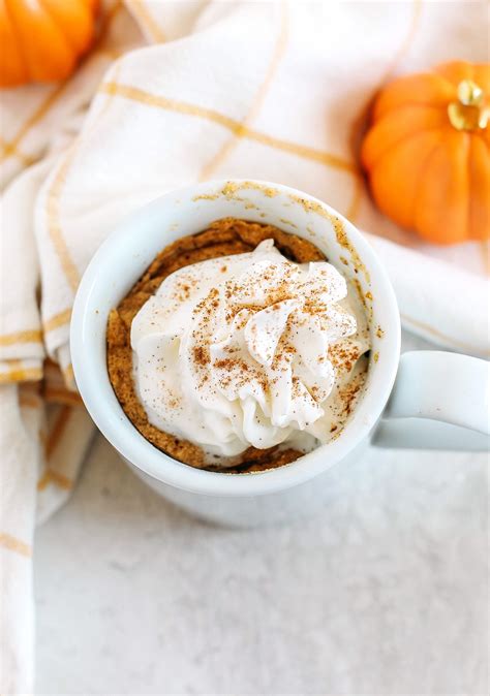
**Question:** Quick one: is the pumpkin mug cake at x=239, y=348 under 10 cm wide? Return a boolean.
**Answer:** True

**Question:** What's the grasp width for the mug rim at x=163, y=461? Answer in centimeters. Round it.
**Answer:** 9 cm

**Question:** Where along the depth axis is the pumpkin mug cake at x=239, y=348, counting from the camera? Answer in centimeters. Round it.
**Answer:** 34 cm

